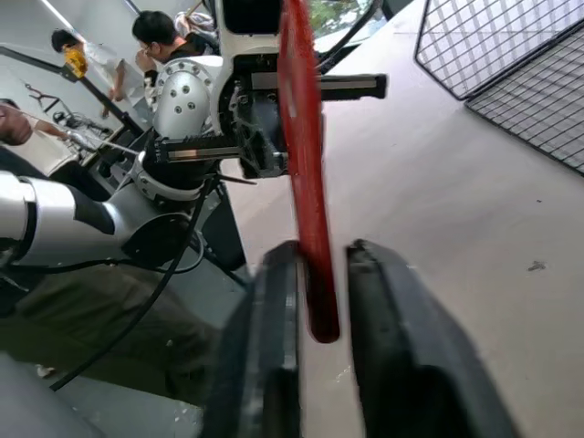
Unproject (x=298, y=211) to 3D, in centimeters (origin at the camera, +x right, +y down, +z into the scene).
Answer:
(0.3, -0.2, 9.1)

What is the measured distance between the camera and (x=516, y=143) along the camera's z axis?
0.27 metres

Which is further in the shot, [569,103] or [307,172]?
[569,103]

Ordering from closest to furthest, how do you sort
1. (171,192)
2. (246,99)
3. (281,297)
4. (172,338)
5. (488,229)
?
(281,297), (246,99), (488,229), (171,192), (172,338)

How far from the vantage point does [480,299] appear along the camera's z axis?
20.6cm

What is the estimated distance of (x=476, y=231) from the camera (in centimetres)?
23.8

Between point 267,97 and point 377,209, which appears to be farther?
point 377,209

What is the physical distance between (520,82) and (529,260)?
19.3 centimetres

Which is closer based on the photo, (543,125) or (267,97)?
(267,97)

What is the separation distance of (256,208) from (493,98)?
277 millimetres

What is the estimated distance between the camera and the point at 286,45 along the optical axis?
0.08 m

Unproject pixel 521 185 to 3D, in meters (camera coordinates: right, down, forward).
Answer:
(0.158, -0.023, 0.242)

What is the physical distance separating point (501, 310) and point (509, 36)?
11.75 inches

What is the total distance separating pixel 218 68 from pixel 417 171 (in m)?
0.19

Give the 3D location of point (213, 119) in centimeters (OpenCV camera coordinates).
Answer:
(-4.1, -5.6, 20.1)

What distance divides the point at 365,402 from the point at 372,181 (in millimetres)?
291

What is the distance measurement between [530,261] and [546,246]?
0.01 metres

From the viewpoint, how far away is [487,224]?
9.32 inches

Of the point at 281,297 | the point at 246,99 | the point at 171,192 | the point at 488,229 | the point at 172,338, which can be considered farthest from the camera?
the point at 172,338

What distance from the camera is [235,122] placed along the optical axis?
18.5 cm

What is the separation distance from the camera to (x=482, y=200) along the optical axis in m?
0.25

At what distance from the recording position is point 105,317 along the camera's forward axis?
0.81m

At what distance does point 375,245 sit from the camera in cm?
9.0
